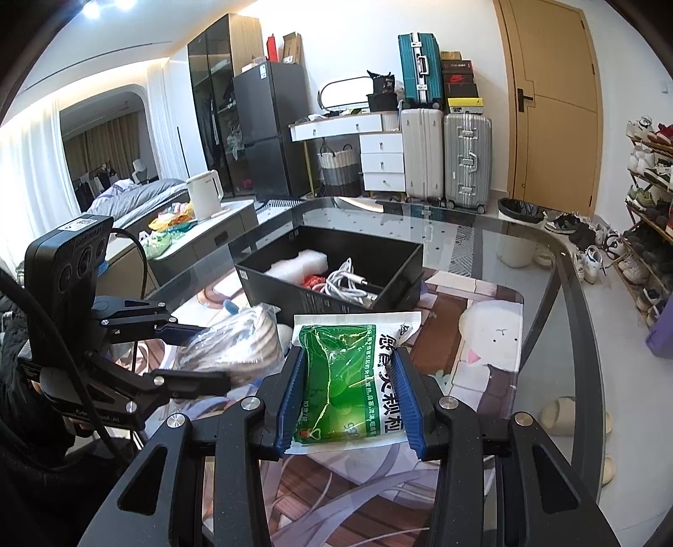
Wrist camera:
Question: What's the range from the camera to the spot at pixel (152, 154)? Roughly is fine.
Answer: Its depth is about 259 cm.

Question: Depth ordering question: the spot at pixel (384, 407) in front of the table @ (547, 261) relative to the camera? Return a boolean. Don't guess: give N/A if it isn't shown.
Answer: true

